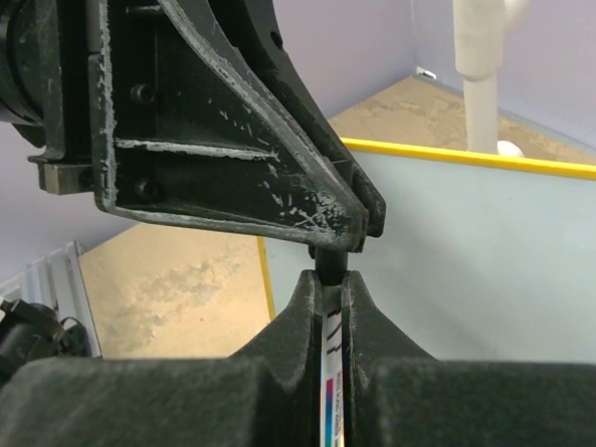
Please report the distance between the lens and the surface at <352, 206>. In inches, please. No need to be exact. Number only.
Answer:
5
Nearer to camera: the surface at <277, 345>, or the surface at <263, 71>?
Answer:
surface at <277, 345>
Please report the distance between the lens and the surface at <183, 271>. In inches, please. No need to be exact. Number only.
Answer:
26
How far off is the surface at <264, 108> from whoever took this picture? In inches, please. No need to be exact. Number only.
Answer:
5
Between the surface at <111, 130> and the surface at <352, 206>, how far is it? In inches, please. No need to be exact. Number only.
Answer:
3
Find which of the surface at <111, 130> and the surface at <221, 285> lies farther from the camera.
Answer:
surface at <221, 285>
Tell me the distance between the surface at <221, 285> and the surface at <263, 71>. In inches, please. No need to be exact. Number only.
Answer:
19
